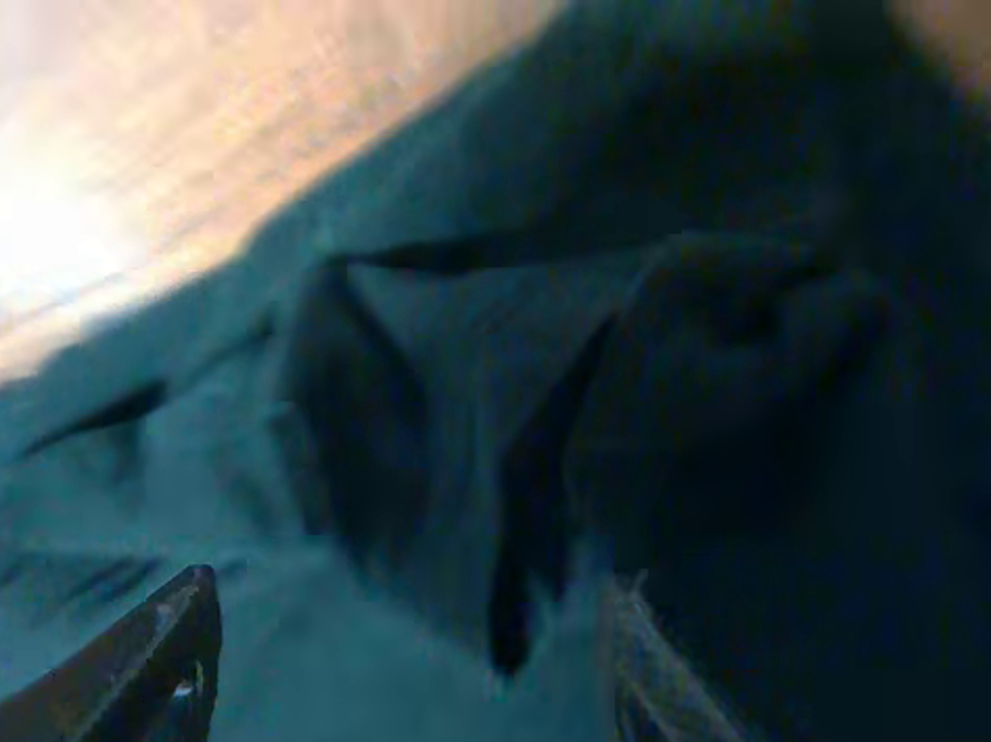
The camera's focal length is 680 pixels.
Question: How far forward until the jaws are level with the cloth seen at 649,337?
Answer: Still 3.2 cm.

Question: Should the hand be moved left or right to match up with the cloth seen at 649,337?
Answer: Right.

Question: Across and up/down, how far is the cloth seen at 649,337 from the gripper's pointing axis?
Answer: It's 4.0 cm right and 3.0 cm up.

